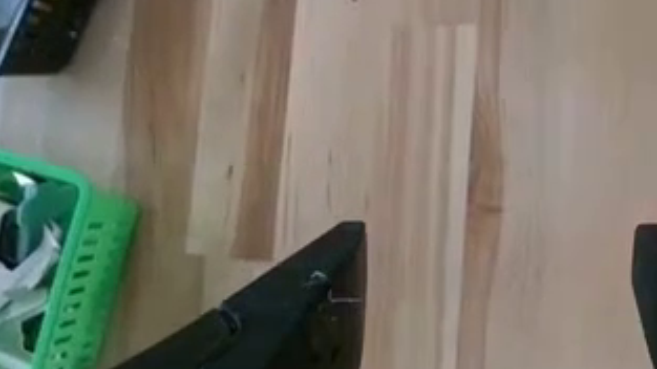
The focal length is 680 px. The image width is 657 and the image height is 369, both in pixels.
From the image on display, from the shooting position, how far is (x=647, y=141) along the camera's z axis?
0.269 m

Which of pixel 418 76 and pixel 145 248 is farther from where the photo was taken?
pixel 145 248

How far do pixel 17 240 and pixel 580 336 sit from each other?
0.253 meters

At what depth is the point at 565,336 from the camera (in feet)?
0.905

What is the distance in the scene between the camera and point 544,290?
28.0cm

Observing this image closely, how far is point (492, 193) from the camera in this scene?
0.290 m

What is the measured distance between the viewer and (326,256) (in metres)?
0.093

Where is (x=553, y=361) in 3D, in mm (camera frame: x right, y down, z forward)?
(94, 74, 277)

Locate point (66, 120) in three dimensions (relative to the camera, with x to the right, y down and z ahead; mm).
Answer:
(-130, -33, 364)

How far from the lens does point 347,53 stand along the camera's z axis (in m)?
0.317

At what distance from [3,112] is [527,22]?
0.270 m

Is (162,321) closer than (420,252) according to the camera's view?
No

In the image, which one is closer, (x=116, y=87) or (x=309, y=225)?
(x=309, y=225)

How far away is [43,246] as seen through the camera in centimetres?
33.0

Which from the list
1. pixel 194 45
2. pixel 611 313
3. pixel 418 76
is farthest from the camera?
pixel 194 45

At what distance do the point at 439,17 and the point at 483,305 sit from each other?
13.0 cm

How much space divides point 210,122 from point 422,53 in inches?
4.24

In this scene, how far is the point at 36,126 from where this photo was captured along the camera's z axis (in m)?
0.370

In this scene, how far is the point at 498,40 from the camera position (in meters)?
0.293

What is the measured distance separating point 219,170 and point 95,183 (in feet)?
0.217

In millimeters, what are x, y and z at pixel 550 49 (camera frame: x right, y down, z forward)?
(98, -59, 285)

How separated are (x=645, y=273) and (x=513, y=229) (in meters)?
0.196

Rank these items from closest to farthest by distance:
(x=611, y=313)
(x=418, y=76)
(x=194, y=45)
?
(x=611, y=313) < (x=418, y=76) < (x=194, y=45)
